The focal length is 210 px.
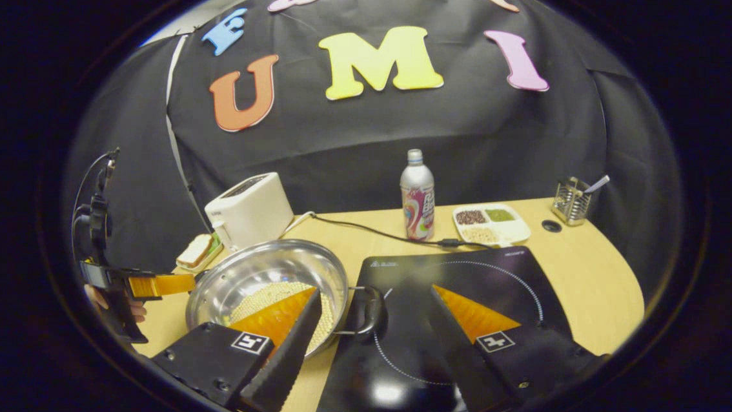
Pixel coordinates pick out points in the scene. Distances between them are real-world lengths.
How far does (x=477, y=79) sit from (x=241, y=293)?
85.0 cm

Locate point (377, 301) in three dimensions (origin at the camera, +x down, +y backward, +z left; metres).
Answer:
(0.129, -0.223, -0.013)

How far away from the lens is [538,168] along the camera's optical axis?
518 mm

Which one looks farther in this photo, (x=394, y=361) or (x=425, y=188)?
(x=425, y=188)

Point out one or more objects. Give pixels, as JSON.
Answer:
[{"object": "black glass induction cooktop", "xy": [407, 336]}]

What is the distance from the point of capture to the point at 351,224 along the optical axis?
1.693 ft

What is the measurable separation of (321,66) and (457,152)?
534mm

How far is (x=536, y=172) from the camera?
0.526 meters

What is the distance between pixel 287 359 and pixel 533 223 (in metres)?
0.530

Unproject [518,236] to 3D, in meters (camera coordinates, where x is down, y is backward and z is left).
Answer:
(0.067, -0.335, -0.309)

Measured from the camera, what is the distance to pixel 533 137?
0.478 meters

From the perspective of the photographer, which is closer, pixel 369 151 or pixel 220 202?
pixel 220 202

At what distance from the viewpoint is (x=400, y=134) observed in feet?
1.896

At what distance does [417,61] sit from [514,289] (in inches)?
26.89

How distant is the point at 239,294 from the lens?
0.945 feet

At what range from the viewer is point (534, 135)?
1.553ft

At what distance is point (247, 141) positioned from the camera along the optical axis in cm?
63.3

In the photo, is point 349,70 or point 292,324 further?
point 349,70
